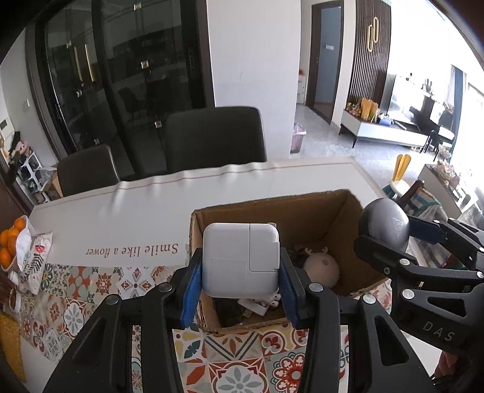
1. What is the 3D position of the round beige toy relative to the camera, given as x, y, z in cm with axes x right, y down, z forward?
[13.5, 10.3, 27.7]
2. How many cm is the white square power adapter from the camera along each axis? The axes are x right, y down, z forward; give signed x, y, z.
[0.0, 2.9, 9.7]
